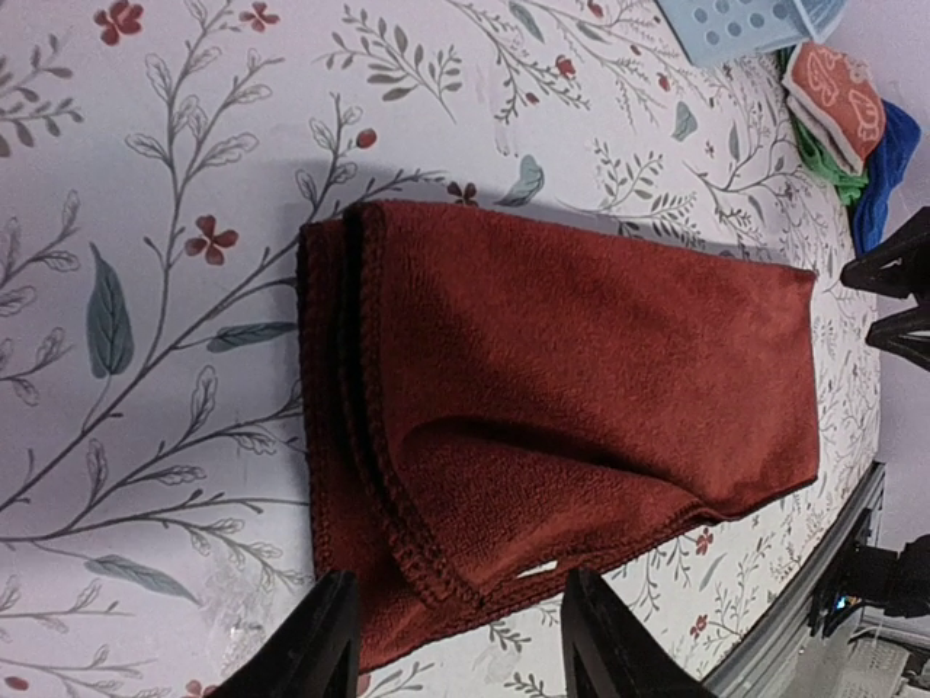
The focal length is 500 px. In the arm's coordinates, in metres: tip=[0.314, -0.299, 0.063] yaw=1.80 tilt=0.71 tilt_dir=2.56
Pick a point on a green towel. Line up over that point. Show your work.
Green towel: pixel (815, 156)
Going straight down, the gripper lands at: (387, 537)
Error right in the image ≈ 0.373 m
Error up in the image ≈ 0.212 m
Image right, in the arm's axes = (cos(yaw), sin(yaw)) = (cos(1.80), sin(1.80)) = (-0.227, 0.974)
Image up, in the arm's axes = (-sin(yaw), cos(yaw)) = (-0.974, -0.227)
Move = error right * image right + error up * image up = 0.373 * (-0.227, 0.974) + 0.212 * (-0.974, -0.227) = (-0.291, 0.315) m
New position = tip + move = (0.314, -0.299) + (-0.291, 0.315) = (0.023, 0.016) m
Distance to move = sqrt((-0.291)^2 + 0.315^2) = 0.429 m
Already lined up (within 0.02 m)? 0.429 >= 0.02, so no
